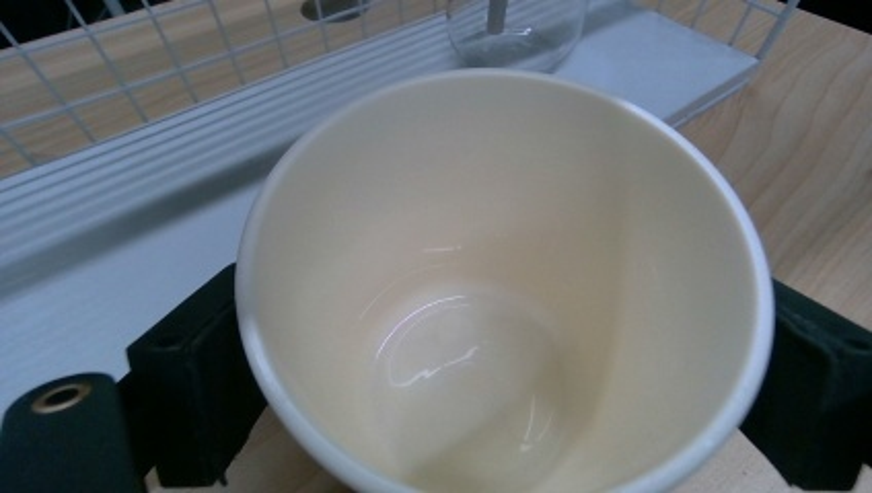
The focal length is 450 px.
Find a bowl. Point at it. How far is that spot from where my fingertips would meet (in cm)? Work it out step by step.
Where the fingertips would meet: at (474, 276), depth ≈ 11.4 cm
Bowl: at (504, 282), depth ≈ 13.6 cm
Ahead = object depth - fingertip depth = 13.6 - 11.4 = 2.2 cm
Right of the fingertips ≈ 1.1 cm
Down from the fingertips ≈ 0.3 cm
Distance = √(ahead² + right² + down²) = √(2.2² + 1.1² + 0.3²) = 2.5 cm
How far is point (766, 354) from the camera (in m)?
0.062
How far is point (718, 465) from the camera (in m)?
0.141
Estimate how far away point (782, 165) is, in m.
0.221
